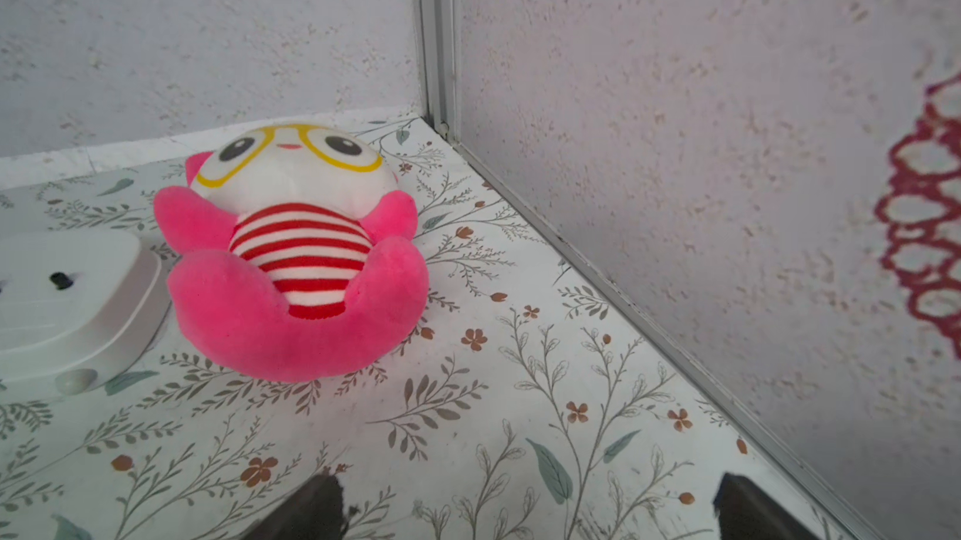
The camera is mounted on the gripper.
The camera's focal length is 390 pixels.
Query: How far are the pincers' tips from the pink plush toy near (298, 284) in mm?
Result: around 161 mm
